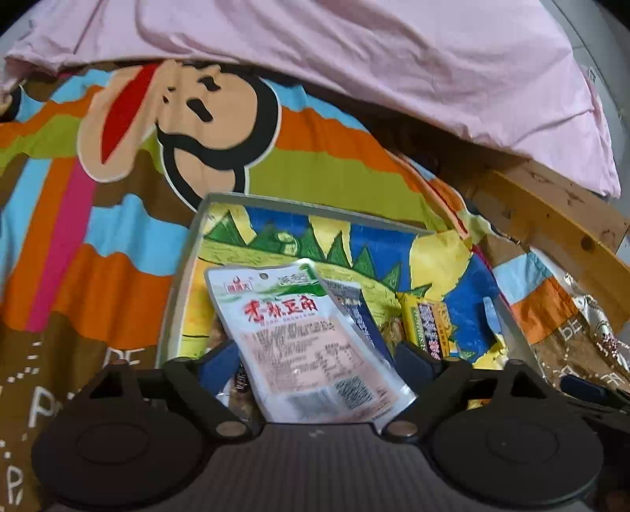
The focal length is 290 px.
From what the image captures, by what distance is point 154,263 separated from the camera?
0.225m

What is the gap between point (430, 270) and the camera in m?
0.363

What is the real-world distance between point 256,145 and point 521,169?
1.715ft

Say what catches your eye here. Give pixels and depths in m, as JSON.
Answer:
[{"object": "grey tray", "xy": [185, 284], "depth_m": 0.223}, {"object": "monkey-print blanket", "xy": [118, 256], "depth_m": 0.194}, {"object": "white snack pouch", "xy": [299, 335], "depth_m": 0.194}]

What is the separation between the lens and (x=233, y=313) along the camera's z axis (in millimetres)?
191

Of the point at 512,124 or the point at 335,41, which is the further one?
the point at 512,124

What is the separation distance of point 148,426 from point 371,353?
0.162 meters

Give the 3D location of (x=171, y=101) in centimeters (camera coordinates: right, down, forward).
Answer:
(-19.5, -23.0, 30.6)

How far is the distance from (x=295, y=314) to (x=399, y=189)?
29.2 centimetres

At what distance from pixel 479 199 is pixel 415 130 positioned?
11.82 inches

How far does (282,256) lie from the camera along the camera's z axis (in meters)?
0.303

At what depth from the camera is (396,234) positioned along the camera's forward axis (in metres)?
0.368

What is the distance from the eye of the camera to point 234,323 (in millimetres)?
184

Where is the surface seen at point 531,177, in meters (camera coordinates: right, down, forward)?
(0.436, -0.195, 0.451)

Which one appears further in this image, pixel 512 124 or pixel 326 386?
pixel 512 124

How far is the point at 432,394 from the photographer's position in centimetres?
7.3

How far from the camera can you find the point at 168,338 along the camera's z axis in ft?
0.580
